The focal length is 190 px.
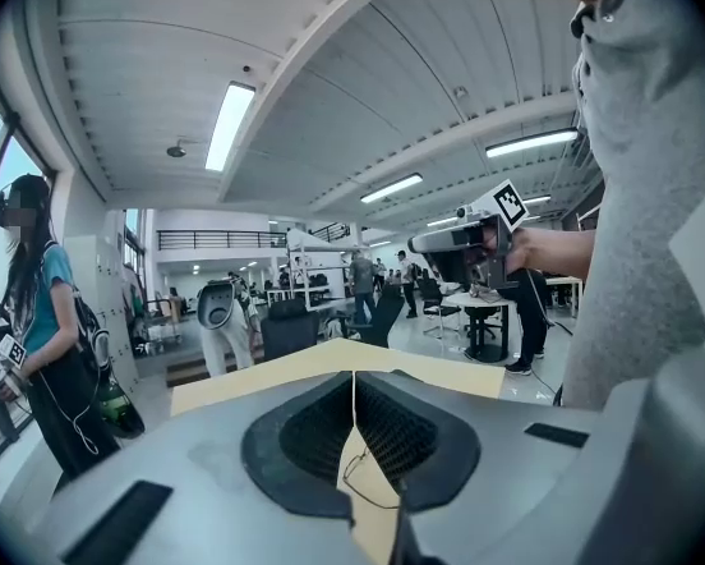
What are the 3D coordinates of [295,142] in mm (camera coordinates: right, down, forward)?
(-711, -1758, 2042)

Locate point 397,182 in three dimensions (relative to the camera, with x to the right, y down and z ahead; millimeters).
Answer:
(741, -1629, 2875)

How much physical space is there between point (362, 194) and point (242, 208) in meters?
2.406

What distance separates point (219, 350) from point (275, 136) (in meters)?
2.406

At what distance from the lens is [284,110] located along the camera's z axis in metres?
1.493

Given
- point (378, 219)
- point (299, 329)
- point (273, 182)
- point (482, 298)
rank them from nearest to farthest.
1. point (299, 329)
2. point (482, 298)
3. point (273, 182)
4. point (378, 219)

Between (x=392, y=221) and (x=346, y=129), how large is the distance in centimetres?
332.2

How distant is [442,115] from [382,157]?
1111 millimetres

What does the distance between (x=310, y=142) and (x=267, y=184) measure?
4.212 ft

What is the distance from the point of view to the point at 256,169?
2.439 metres

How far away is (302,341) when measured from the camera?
1.583 m

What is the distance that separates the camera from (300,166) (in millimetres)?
2610

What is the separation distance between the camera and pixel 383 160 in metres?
2.715

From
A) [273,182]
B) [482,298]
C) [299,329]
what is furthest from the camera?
[273,182]

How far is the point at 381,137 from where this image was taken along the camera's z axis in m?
2.142

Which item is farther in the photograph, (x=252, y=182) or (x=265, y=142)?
(x=252, y=182)

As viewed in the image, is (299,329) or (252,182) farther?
(252,182)

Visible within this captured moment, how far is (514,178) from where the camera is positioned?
318.5cm

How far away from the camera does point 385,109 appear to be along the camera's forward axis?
164.4 cm

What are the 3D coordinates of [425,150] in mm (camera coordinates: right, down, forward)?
(1016, -1813, 2243)

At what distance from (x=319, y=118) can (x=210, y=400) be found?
251.5cm

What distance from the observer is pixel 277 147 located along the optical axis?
2068 millimetres

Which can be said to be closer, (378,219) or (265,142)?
(265,142)
